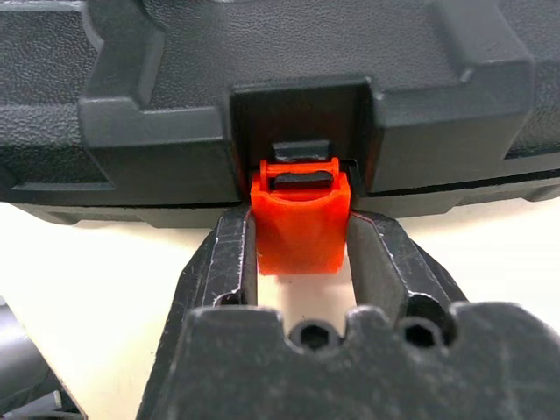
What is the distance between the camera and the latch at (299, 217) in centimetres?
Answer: 9.4 centimetres
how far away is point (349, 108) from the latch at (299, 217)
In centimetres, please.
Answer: 3.1 centimetres
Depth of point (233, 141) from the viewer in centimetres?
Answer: 8.4 centimetres
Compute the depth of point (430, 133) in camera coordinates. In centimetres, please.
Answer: 8.3 centimetres
